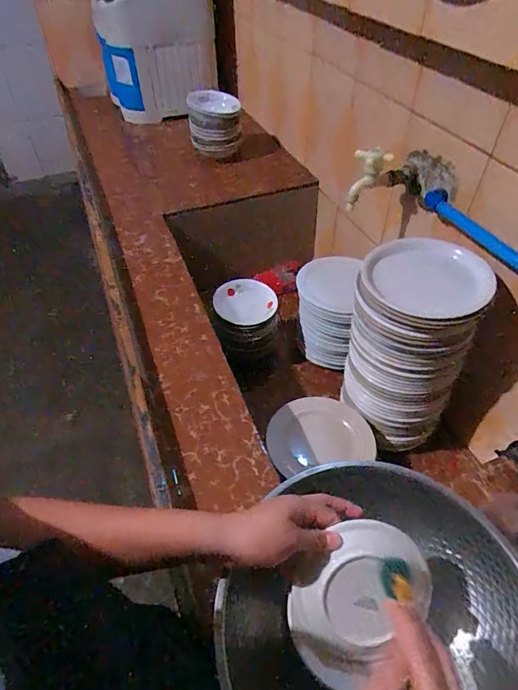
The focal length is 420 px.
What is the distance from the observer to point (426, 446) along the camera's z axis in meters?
0.888

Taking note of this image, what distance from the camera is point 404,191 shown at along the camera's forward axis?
0.864 m

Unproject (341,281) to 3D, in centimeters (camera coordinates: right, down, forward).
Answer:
(17.9, -13.8, 91.3)

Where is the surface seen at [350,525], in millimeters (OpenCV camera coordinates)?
(93, 184, 427)

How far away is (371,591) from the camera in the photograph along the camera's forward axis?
1.344 feet

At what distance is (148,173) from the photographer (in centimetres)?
143.0

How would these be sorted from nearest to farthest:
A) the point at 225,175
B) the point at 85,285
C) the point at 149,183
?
1. the point at 85,285
2. the point at 225,175
3. the point at 149,183

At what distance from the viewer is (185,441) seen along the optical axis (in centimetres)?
62.9

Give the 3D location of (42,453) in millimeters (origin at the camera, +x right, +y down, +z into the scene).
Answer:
(-272, 136, 527)

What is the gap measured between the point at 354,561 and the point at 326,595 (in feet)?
0.147

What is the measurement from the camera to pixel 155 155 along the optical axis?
4.243 ft

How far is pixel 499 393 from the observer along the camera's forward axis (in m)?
0.778

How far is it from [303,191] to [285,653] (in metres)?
1.092

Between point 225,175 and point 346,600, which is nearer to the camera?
point 346,600

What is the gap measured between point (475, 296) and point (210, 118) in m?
0.884

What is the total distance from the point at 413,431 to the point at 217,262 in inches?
34.37

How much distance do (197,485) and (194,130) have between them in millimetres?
1015

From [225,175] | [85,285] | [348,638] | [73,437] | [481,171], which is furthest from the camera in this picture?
[225,175]

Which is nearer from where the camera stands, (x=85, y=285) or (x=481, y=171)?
(x=85, y=285)

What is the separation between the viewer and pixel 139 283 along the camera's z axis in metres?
0.863

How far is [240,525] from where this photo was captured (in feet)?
1.291

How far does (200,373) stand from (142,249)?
0.378 meters

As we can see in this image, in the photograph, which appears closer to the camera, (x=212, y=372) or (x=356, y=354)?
(x=212, y=372)
